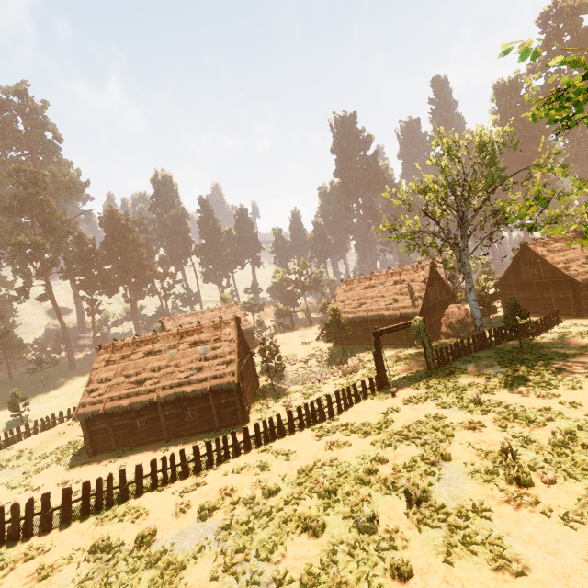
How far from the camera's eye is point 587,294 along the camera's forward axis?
28.1 metres

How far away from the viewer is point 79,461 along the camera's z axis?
71.3 feet

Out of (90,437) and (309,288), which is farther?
(309,288)

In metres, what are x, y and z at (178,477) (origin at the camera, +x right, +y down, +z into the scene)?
(-5.34, 8.48, 13.61)

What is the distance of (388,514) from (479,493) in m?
2.71

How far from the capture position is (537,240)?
1248 inches

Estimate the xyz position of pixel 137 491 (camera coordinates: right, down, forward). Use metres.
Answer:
(-6.71, 8.45, 12.60)

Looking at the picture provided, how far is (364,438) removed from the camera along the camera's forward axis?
13.3m

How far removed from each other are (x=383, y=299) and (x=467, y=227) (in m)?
12.1

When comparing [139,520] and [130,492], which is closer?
[139,520]

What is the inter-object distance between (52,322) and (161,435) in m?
71.6

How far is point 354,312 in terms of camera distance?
34.9 metres

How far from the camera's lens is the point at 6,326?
46.2 m

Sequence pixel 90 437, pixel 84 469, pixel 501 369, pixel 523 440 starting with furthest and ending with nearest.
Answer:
pixel 90 437, pixel 84 469, pixel 501 369, pixel 523 440

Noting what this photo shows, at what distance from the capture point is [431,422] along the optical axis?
13.2m

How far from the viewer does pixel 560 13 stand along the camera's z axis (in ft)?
204

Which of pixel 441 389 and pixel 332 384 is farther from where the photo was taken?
pixel 332 384

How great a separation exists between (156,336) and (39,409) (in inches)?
876

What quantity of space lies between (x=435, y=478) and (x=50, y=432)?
106 ft

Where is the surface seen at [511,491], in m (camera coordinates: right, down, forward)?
(6.12, 5.58, 8.28)

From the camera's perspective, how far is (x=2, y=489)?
19609 mm

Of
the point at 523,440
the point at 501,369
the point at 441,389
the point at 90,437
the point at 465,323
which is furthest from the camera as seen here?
the point at 465,323

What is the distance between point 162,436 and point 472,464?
2112 cm
